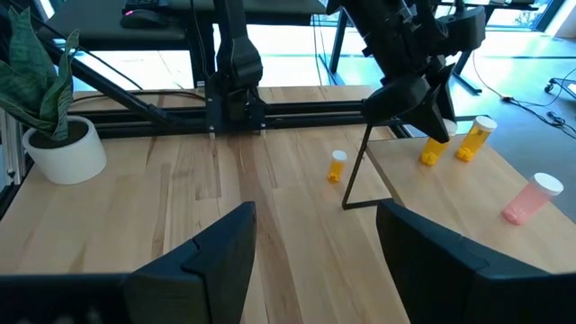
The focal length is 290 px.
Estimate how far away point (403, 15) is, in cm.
32.1
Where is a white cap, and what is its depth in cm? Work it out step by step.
Pixel: (484, 122)
Edge pixels: (475, 118), (495, 128)
Span in pixels = sqrt((495 - 475)^2 + (128 - 118)^2) = 22 px
Actual span: about 2.6 cm
Depth = focal length * actual span / span in pixels = 290 * 2.6 / 22 = 34.3 cm
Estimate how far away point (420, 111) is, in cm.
34.5
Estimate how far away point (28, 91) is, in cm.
39.0
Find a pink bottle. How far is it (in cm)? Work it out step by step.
Pixel: (544, 187)
Edge pixels: (510, 221), (553, 177)
Span in pixels = sqrt((553 - 510)^2 + (221 - 177)^2) = 62 px
Actual span: about 6.4 cm
Depth = focal length * actual span / span in pixels = 290 * 6.4 / 62 = 29.9 cm
